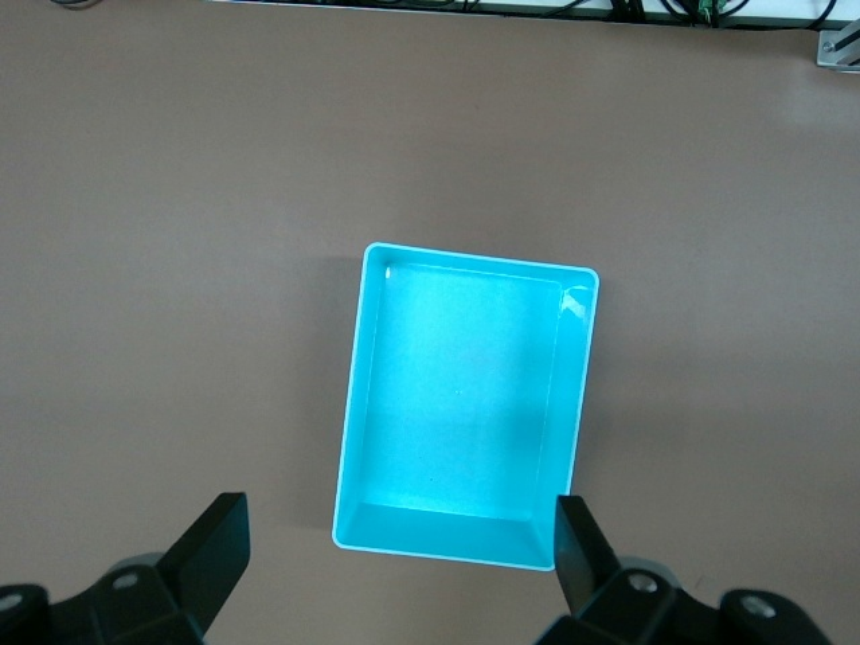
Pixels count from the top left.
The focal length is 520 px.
### What's the fingertip-to-target distance if the target is the blue container at (354, 402)? I need it in cm. Digits only.
39.8

